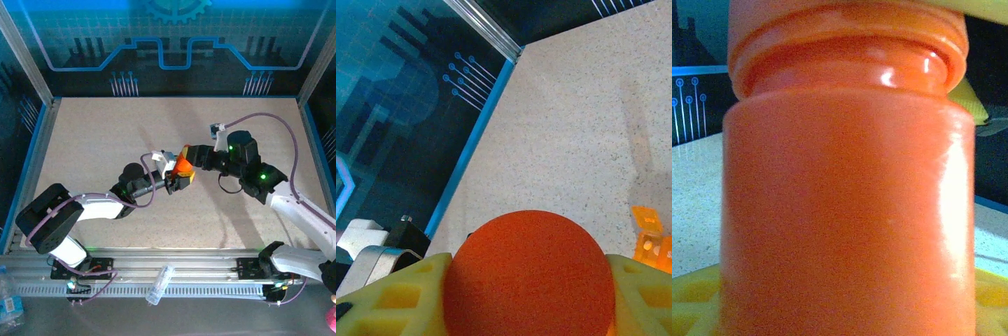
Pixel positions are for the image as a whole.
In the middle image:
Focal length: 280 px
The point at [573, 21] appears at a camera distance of 25.5 in.
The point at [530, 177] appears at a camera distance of 20.6 in.
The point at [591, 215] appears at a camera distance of 15.4 in.
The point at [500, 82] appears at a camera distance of 32.6 in.
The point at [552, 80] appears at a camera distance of 24.1 in.
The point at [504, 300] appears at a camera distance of 2.9 in.
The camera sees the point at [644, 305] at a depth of 2.3 in.
